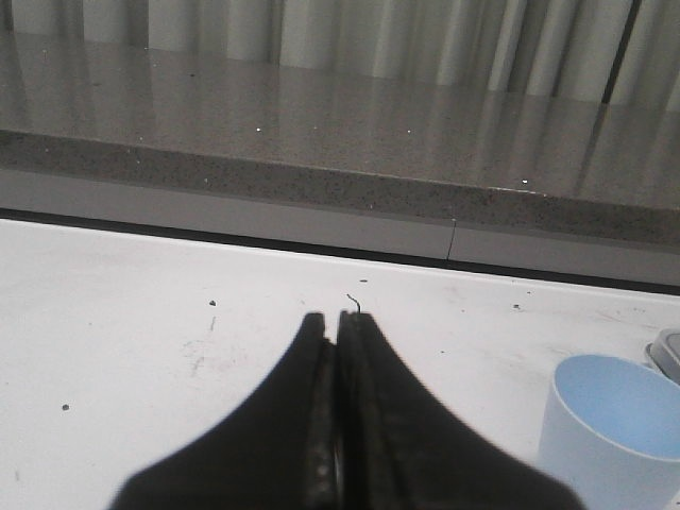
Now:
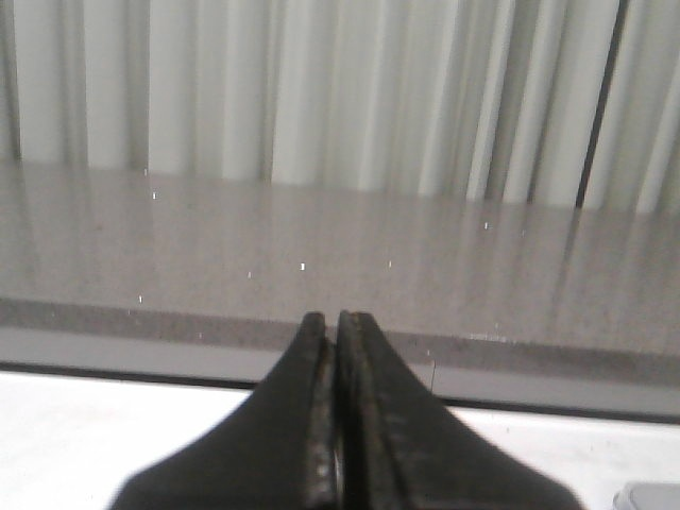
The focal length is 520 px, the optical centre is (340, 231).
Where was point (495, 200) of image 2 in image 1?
[518, 92]
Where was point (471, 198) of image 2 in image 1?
[492, 89]
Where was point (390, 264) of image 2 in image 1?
[408, 131]
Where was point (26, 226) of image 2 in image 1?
[17, 78]
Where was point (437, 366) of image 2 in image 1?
[458, 222]
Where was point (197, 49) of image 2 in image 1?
out of view
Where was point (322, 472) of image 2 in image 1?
on the gripper
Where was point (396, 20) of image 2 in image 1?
out of view
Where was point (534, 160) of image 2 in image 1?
[563, 50]
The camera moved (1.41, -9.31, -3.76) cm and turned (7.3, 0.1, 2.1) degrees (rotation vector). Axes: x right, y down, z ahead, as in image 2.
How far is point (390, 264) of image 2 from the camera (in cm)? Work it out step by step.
Match in image 1: (408, 131)
Lens distortion: small
With the camera's turn undone = (408, 131) rotated by (-7.3, -0.1, -2.1) degrees = (404, 196)
Parallax in y = 196 − 264 = -68 px
Pixels from centre = 196 − 231 = -35 px
Depth = (focal length × move down − pixels from centre × move ahead) ÷ parallax = (520 × (-9.31) − (-35) × (-3.76)) ÷ (-68) = (-4841.2 − 131.6) ÷ (-68) = -4972.8 ÷ (-68) = 73.1 cm
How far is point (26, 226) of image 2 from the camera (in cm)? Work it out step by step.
Match in image 1: (17, 78)
Lens distortion: small
With the camera's turn undone = (17, 78) rotated by (-7.3, -0.1, -2.1) degrees = (20, 159)
Parallax in y = 159 − 226 = -67 px
Pixels from centre = 159 − 231 = -72 px
Depth = (focal length × move down − pixels from centre × move ahead) ÷ parallax = (520 × (-9.31) − (-72) × (-3.76)) ÷ (-67) = (-4841.2 − 270.72) ÷ (-67) = -5111.92 ÷ (-67) = 76.3 cm
